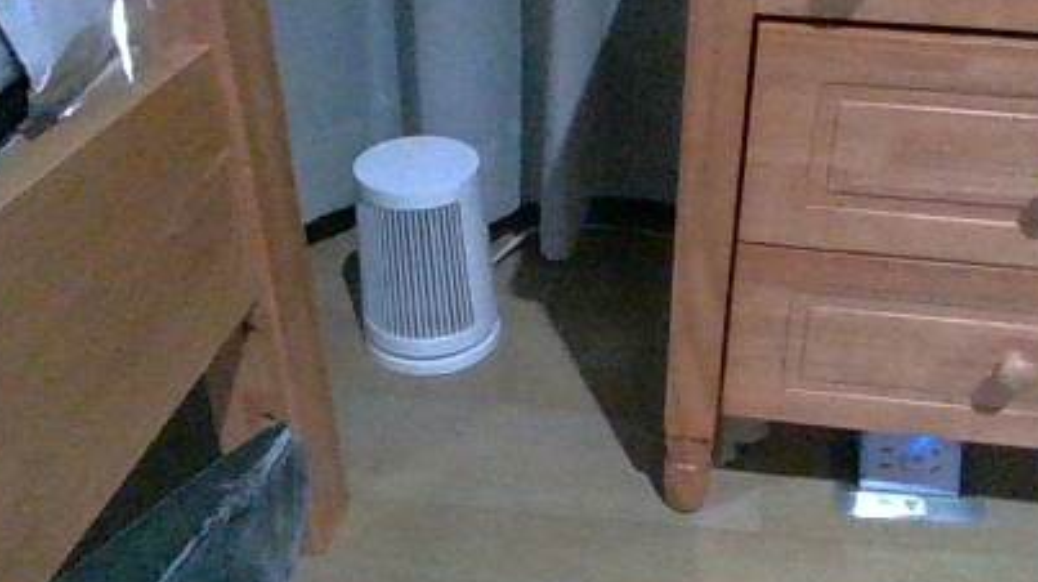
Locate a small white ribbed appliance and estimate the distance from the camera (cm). (x=426, y=256), 91.6 centimetres
